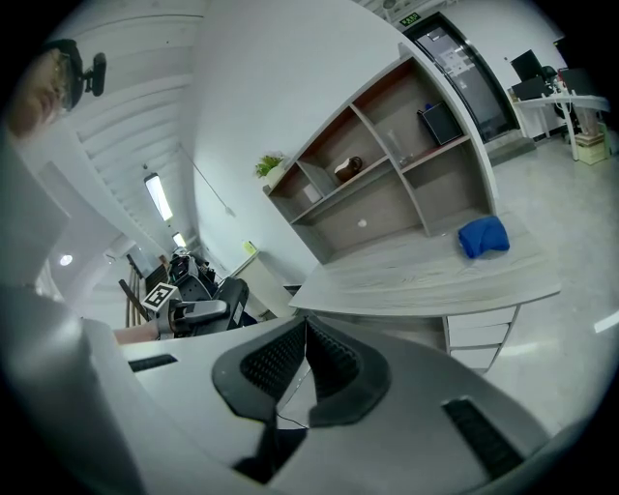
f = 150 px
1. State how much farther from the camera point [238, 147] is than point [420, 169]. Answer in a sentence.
Point [238, 147] is more remote from the camera than point [420, 169] by 17.4 in.
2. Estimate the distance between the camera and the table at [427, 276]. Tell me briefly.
The table at [427, 276] sits 14.1 in from the camera.
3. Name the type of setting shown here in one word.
Office
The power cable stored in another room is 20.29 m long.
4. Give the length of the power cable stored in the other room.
The power cable is 20.29 m long.
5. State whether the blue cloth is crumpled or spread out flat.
The blue cloth is crumpled into a bundle.
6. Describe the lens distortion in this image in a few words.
Strong fisheye with dark corners
